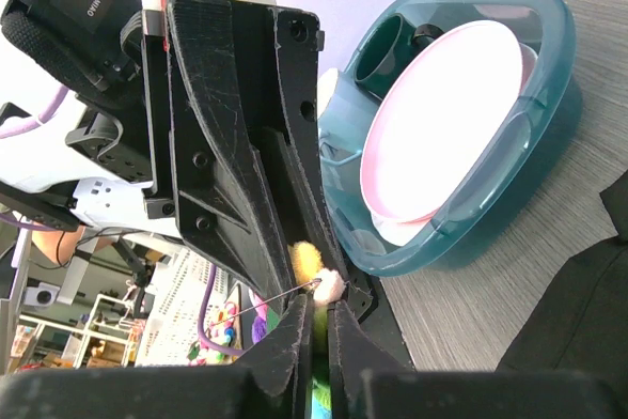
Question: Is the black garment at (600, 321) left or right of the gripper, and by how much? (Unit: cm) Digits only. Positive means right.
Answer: 16.7

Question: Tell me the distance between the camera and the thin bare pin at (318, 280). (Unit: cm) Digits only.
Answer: 15.1

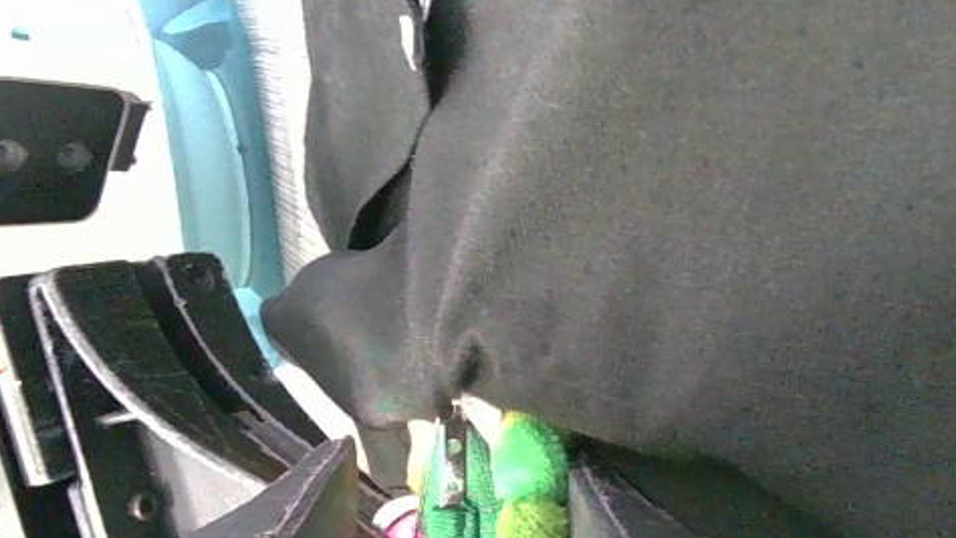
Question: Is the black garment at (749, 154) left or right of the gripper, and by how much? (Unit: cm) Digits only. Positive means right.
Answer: 4.5

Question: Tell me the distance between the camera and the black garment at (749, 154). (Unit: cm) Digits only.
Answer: 11.8

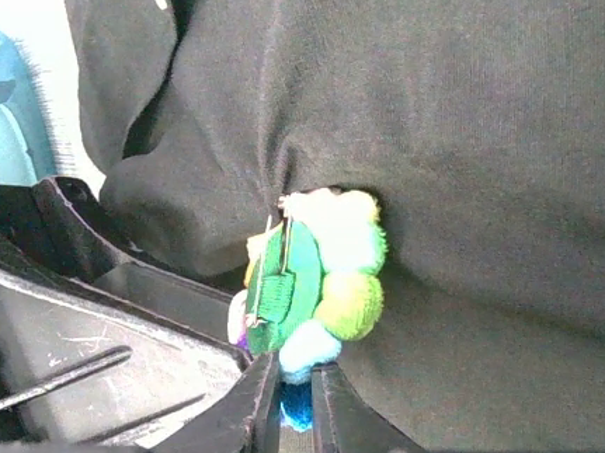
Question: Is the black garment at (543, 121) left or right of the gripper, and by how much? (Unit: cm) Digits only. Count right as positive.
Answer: 5.2

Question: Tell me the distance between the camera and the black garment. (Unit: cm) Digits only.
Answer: 11.2

